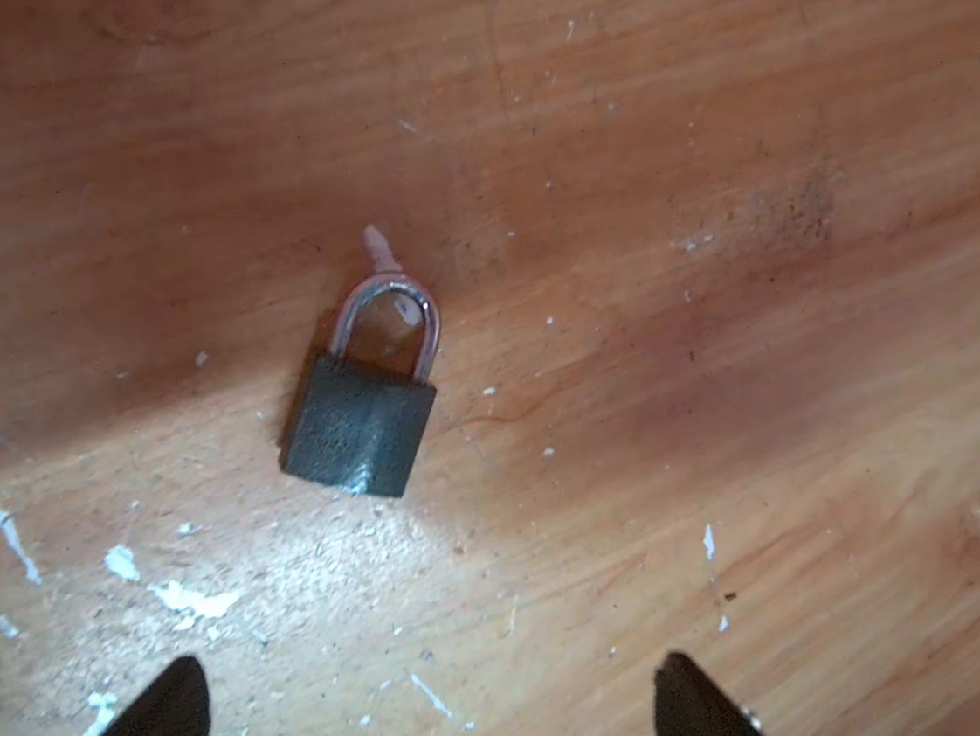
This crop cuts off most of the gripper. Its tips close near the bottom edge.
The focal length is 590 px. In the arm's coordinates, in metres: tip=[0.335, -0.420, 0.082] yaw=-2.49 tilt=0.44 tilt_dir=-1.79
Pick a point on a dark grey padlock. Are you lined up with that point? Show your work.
Dark grey padlock: at (364, 422)
Where the gripper would land: (337, 509)
Error right in the image: about 0.005 m
Error up in the image: about 0.026 m
Image right, in the arm's axes = (cos(yaw), sin(yaw)) = (cos(-2.49), sin(-2.49)) = (-0.795, -0.606)
Image up, in the arm's axes = (-sin(yaw), cos(yaw)) = (0.606, -0.795)
Move = error right * image right + error up * image up = 0.005 * (-0.795, -0.606) + 0.026 * (0.606, -0.795) = (0.012, -0.024) m
Target = tip + move = (0.335, -0.420) + (0.012, -0.024) = (0.347, -0.444) m
Distance to move = sqrt(0.012^2 + (-0.024)^2) = 0.027 m
Lined up (within 0.02 m)? 0.027 >= 0.02, so no
